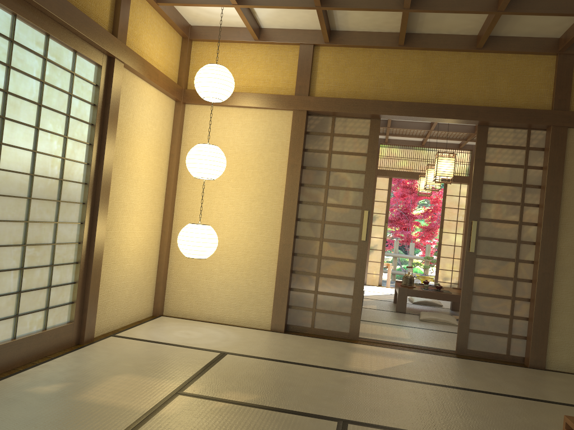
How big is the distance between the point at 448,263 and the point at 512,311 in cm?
534

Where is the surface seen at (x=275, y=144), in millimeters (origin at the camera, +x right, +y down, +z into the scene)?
(-117, -721, 5056)

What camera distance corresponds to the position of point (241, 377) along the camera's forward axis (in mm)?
3398

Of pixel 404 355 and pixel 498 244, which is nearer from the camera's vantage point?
pixel 404 355

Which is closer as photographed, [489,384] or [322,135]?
[489,384]

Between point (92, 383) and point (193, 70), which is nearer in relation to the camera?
point (92, 383)

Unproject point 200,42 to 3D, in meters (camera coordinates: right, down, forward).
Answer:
(-0.91, -1.82, 5.23)

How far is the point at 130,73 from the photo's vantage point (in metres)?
4.21

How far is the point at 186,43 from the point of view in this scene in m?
5.15

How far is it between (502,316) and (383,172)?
18.4 ft

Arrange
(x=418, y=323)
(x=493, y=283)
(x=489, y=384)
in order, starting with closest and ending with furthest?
1. (x=489, y=384)
2. (x=493, y=283)
3. (x=418, y=323)

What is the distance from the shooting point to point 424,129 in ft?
27.7

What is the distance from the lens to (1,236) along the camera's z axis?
2.96m

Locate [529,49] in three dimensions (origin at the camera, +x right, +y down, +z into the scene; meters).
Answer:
(2.25, -1.53, 4.61)

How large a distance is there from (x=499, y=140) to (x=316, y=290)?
2.31 metres

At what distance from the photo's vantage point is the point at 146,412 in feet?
8.66

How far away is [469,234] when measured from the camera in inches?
190

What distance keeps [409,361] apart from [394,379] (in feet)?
2.06

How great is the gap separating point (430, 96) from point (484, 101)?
0.50 metres

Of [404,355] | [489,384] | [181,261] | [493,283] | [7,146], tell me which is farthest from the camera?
[181,261]

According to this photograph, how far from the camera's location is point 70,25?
3.25 metres

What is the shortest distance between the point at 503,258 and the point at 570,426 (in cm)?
209

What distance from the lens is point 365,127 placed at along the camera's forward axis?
504 centimetres
